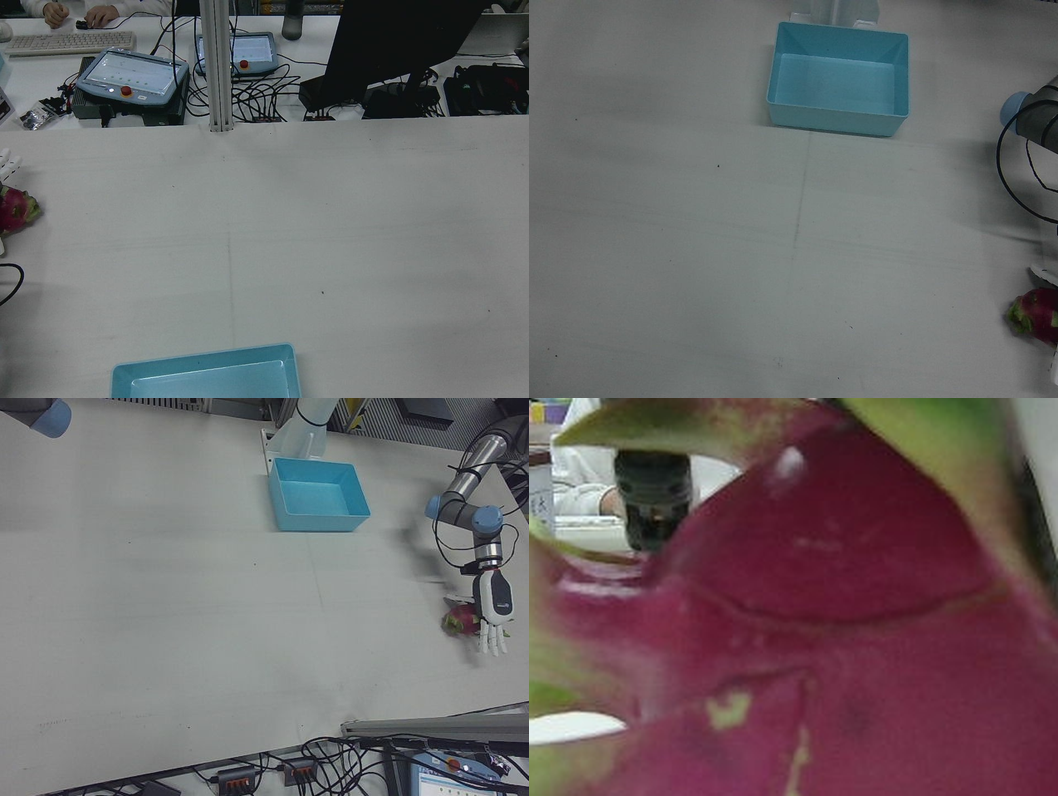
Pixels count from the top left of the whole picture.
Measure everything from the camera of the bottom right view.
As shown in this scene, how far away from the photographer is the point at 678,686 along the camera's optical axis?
0.11 meters

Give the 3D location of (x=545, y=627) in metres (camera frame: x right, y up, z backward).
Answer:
(-0.033, -0.004, -0.115)

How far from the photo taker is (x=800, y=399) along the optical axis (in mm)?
112

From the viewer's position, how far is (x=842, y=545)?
0.10 m

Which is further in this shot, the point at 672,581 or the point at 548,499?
the point at 548,499

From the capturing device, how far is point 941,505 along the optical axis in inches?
3.74

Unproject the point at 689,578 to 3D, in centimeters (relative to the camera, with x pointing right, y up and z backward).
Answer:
(-1.2, 0.2, -10.5)

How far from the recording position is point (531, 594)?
0.12 m

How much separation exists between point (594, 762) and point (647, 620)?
0.81 inches

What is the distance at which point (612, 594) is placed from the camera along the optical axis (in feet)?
0.36

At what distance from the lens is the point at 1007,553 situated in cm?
8.7

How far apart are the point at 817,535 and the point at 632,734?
36 millimetres

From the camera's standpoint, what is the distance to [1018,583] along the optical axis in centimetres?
9.0

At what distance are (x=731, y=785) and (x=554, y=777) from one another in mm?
27

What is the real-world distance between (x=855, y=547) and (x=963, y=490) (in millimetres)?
16

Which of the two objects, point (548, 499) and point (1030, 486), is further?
point (548, 499)

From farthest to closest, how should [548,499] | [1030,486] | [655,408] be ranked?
[548,499] → [655,408] → [1030,486]
